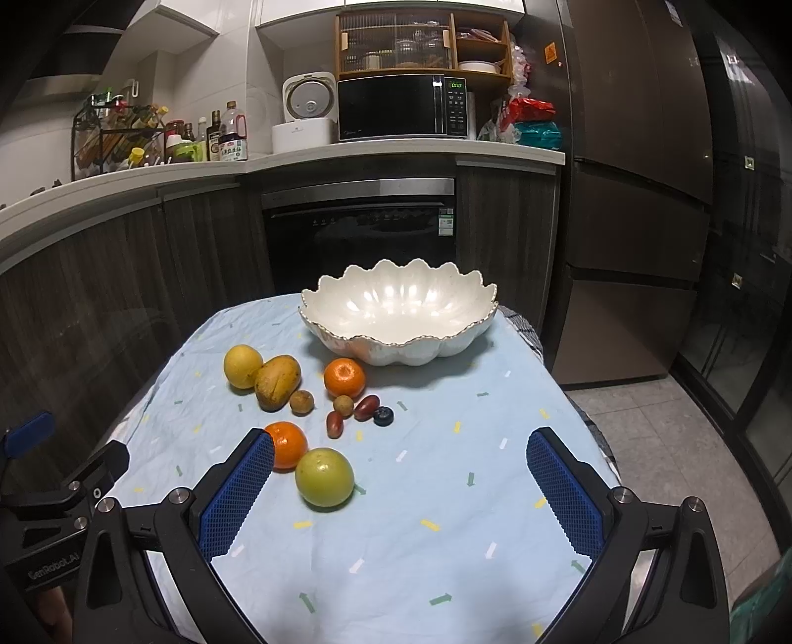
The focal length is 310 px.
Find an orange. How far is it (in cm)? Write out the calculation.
Position in the image: (345, 379)
Edges: (323, 378), (365, 378)
Size in pixels = 365 − 323 = 42 px
Real size ≈ 4.6 cm
Distance = focal length × real size ÷ size in pixels = 310 × 4.6 ÷ 42 = 34.0 cm
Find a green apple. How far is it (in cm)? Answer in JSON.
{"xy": [322, 477], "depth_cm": 20.4}
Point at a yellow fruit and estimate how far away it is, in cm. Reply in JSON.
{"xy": [243, 360], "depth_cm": 32.8}
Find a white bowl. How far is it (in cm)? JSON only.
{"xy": [414, 314], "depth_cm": 50.7}
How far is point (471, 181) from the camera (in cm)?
77.6
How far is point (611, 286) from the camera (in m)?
0.79
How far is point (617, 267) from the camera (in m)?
0.78
